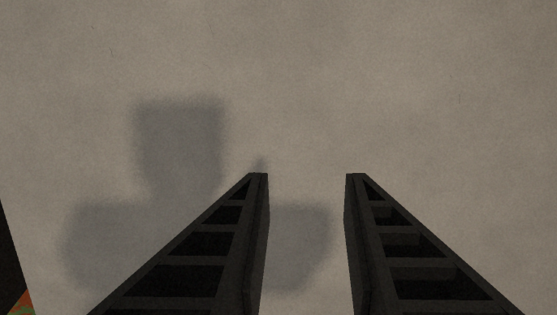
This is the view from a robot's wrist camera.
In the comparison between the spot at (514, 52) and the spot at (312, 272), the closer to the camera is the spot at (514, 52).
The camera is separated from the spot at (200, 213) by 23 centimeters.
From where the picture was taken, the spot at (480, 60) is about 17 centimeters away.
